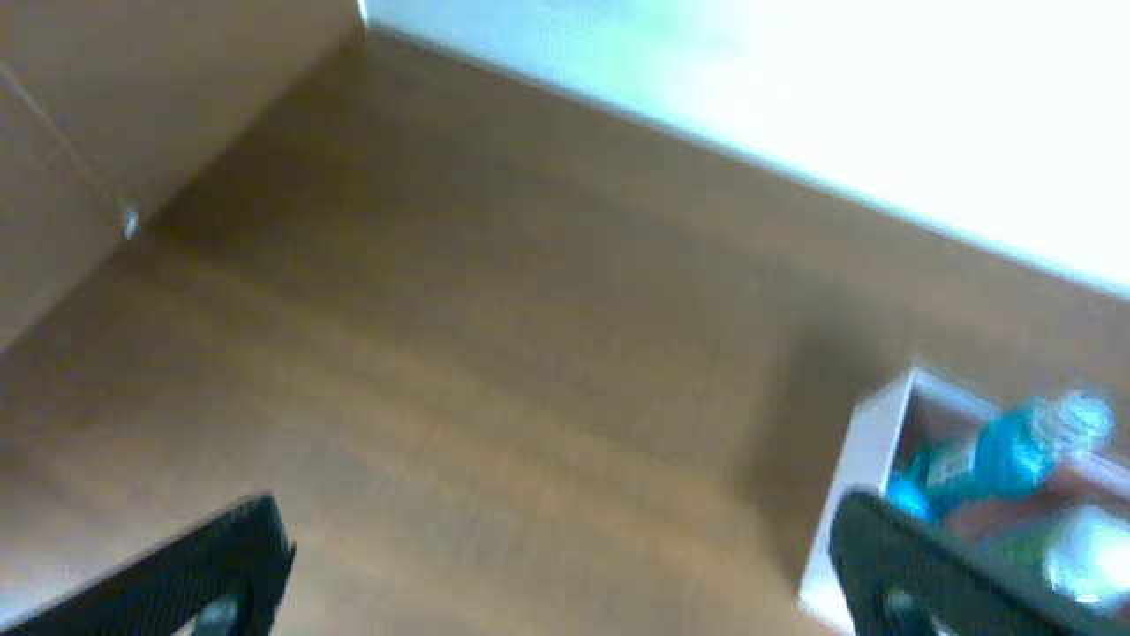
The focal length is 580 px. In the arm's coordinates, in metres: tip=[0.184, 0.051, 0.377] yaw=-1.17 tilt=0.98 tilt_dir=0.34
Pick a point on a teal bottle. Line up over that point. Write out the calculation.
Teal bottle: at (994, 465)
Spot straight below the gripper: (520, 620)
Error right in the picture ≈ 0.332 m
Error up in the picture ≈ 0.097 m
Picture right, in the arm's axes = (cos(yaw), sin(yaw)) = (cos(-1.17), sin(-1.17)) = (0.390, -0.921)
Picture up, in the arm's axes = (-sin(yaw), cos(yaw)) = (0.921, 0.390)
Move = error right * picture right + error up * picture up = 0.332 * (0.390, -0.921) + 0.097 * (0.921, 0.390) = (0.219, -0.268) m
New position = tip + move = (0.184, 0.051) + (0.219, -0.268) = (0.403, -0.217) m
Distance to move = sqrt(0.219^2 + (-0.268)^2) = 0.346 m
Lined up before moving (within 0.02 m)? 0.346 >= 0.02, so no
